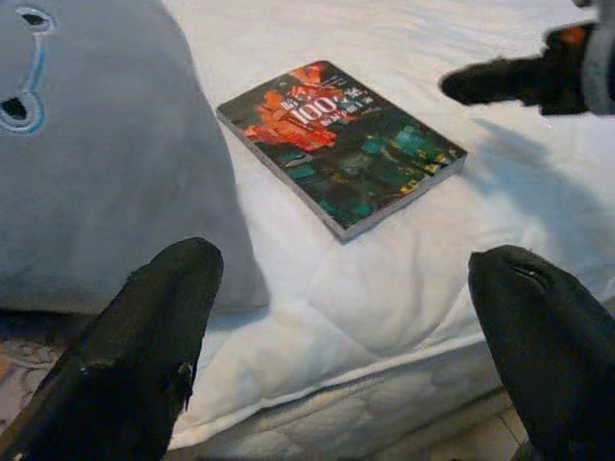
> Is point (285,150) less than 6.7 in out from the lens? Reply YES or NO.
NO
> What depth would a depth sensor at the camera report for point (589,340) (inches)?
2.6 in
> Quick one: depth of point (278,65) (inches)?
19.1 in
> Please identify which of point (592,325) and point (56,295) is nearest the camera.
point (592,325)
